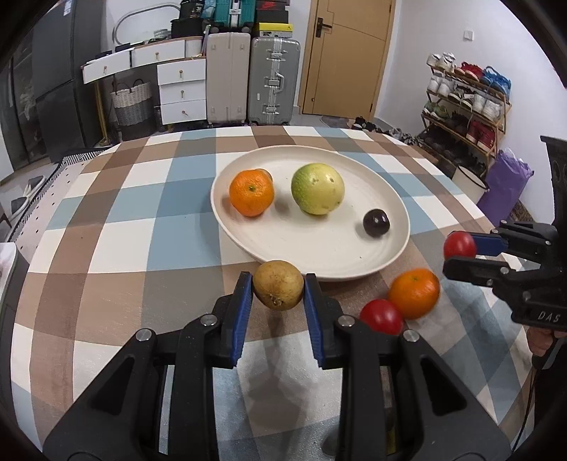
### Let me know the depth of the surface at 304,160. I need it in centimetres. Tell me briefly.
Relative to the camera, the surface at 304,160 sits at a depth of 32.0 cm.

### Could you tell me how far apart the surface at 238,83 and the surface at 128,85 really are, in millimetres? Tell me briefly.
A string stretched from the surface at 238,83 to the surface at 128,85 would measure 1127 mm.

